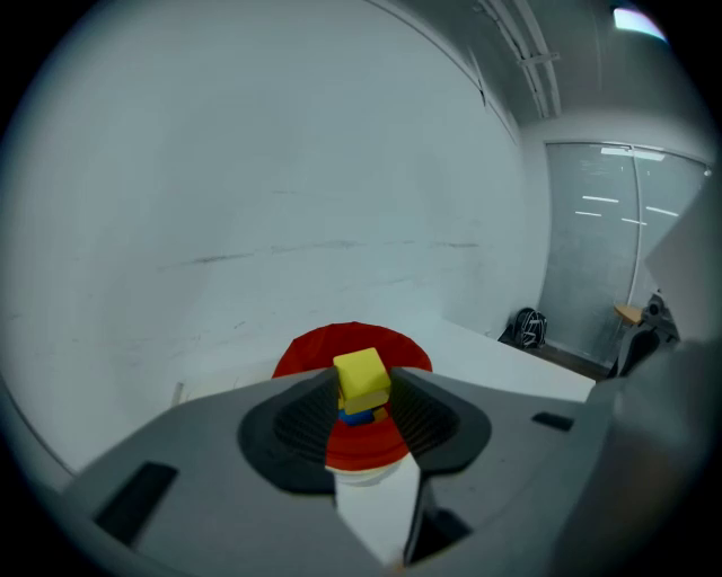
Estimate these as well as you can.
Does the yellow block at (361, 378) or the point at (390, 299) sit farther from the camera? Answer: the point at (390, 299)
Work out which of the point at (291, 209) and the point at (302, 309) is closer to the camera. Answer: the point at (291, 209)
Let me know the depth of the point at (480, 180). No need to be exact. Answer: 64 cm
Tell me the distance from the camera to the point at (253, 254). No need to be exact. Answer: 27 cm
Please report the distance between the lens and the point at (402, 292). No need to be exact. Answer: 50 cm
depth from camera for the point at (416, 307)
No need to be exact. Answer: 56 cm
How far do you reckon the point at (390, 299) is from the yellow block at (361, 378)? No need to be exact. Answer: 39 cm
